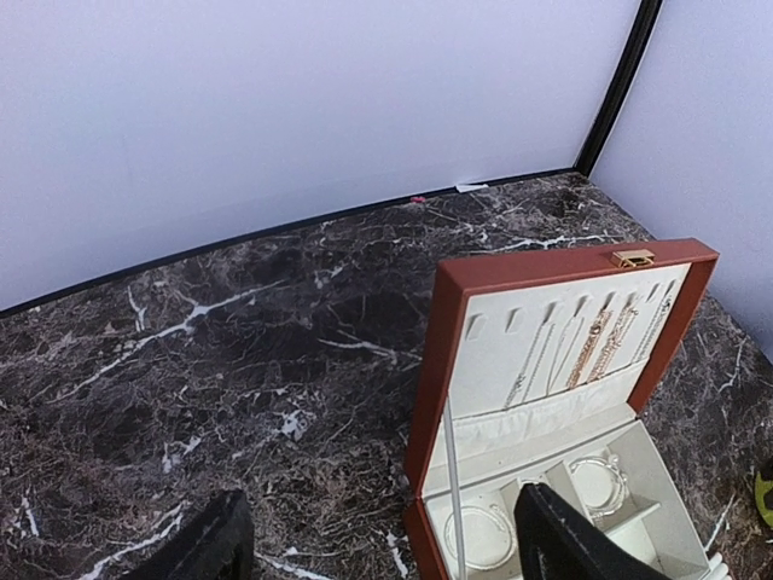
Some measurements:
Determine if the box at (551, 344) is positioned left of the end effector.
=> nope
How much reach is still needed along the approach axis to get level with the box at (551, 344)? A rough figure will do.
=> roughly 147 millimeters
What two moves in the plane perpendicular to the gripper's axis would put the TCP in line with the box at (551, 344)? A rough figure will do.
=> right: 107 millimeters; down: 42 millimeters
